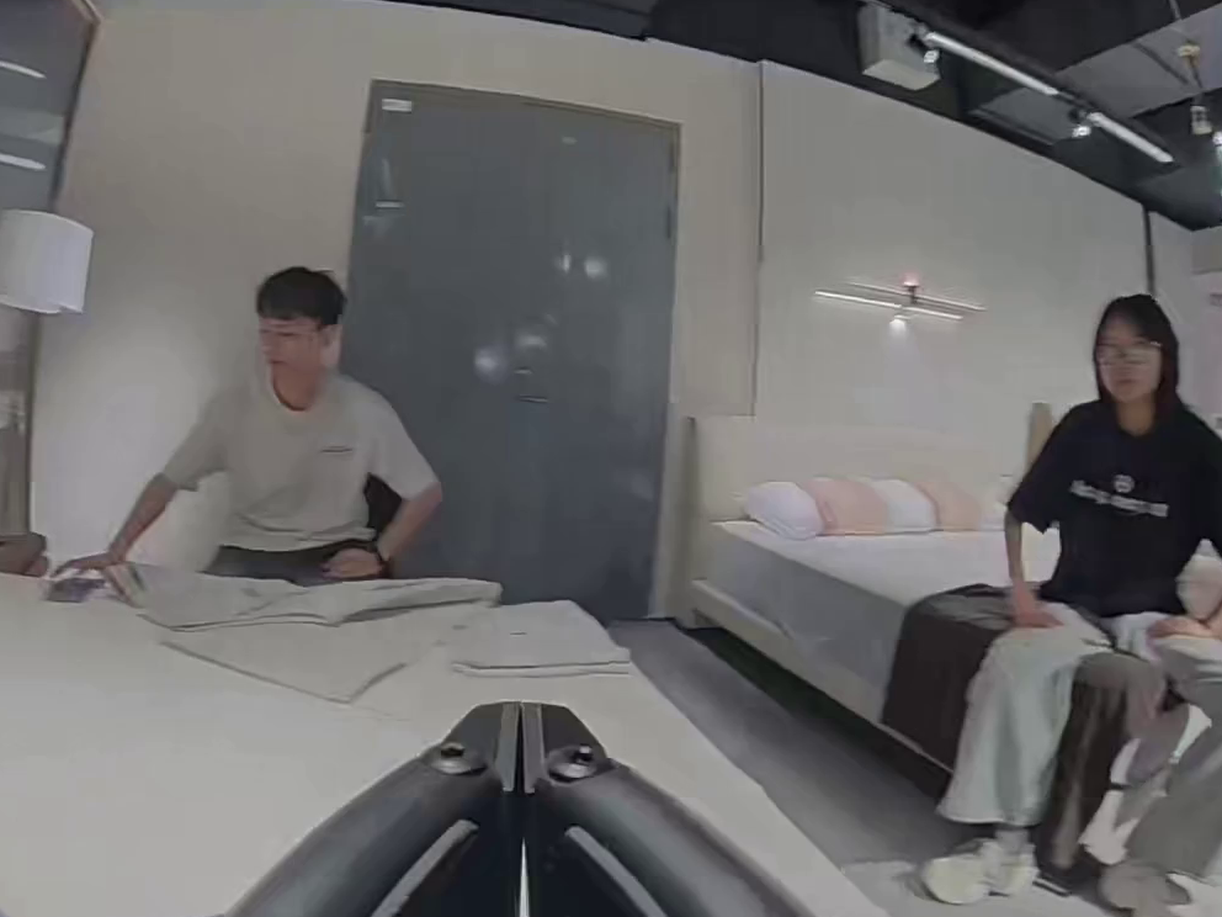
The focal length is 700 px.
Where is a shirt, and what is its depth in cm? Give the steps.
Pixel: (297, 472)
Edges: (233, 386), (355, 539)
Size in the image = √((355 - 233)² + (539 - 386)²) = 196 px
Physical size ≈ 48.8 cm
Depth = focal length × physical size / size in the image = 700 × 48.8 / 196 = 174.3 cm
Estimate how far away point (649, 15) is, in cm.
293.2
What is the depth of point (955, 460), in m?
3.198
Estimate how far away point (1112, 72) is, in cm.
265.1
